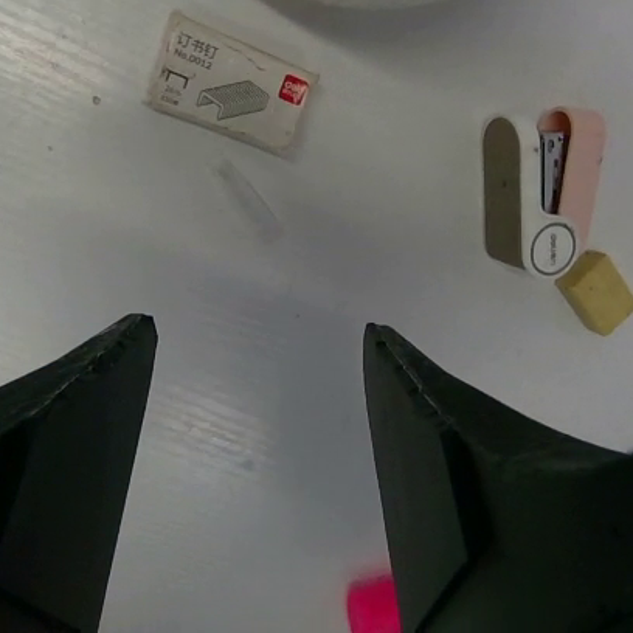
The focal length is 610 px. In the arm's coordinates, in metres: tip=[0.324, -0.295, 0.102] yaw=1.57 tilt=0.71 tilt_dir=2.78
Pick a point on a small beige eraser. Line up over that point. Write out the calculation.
Small beige eraser: pixel (594, 287)
Going straight down, the gripper lands at: (199, 261)
Gap right in the picture: about 0.168 m
Gap up in the picture: about -0.017 m
Picture right, in the arm's axes = (cos(yaw), sin(yaw)) = (cos(1.57), sin(1.57)) = (0.001, 1.000)
Picture up, in the arm's axes = (-sin(yaw), cos(yaw)) = (-1.000, 0.001)
Move = gap right * picture right + gap up * picture up = 0.168 * (0.001, 1.000) + (-0.017) * (-1.000, 0.001) = (0.017, 0.168) m
New position = tip + move = (0.324, -0.295) + (0.017, 0.168) = (0.341, -0.127) m
Length of the move = sqrt(0.017^2 + 0.168^2) = 0.169 m
Lined up before moving (within 0.02 m)? 0.169 >= 0.02, so no
